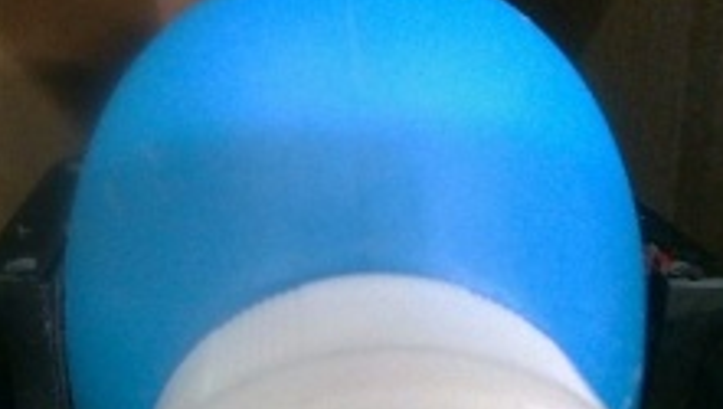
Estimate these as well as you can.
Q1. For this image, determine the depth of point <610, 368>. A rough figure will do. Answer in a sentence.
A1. In this image, the depth of point <610, 368> is roughly 8cm.

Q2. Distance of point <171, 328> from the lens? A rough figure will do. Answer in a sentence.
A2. Point <171, 328> appears at a camera distance of 7cm.

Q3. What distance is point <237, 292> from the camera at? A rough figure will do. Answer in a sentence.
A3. Relative to the camera, point <237, 292> sits at a depth of 7cm.

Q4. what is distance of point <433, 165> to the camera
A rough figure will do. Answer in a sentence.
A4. The z-distance from the camera to point <433, 165> is 7cm.

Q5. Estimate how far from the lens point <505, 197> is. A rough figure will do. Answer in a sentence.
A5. Point <505, 197> lies at roughly 7cm from the camera.

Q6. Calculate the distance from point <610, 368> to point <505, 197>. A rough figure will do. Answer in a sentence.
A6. Point <610, 368> and point <505, 197> are 2cm apart.

